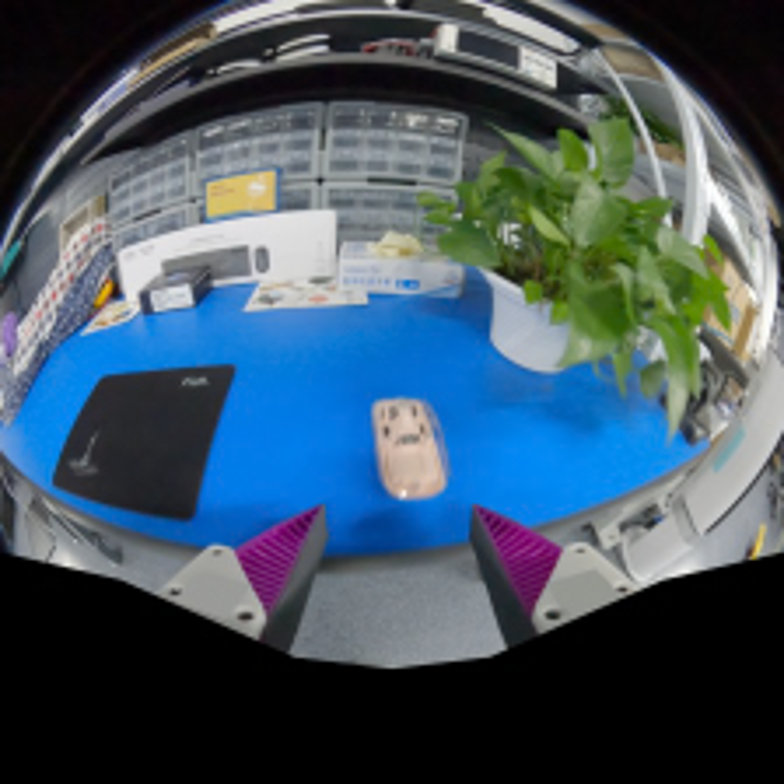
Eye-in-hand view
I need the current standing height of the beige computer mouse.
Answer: 18mm.
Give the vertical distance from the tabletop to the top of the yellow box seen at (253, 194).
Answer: 219mm.
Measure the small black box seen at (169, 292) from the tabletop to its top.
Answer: 55mm.
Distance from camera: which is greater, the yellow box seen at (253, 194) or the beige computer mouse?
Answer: The yellow box.
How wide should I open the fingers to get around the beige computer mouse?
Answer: 51mm.
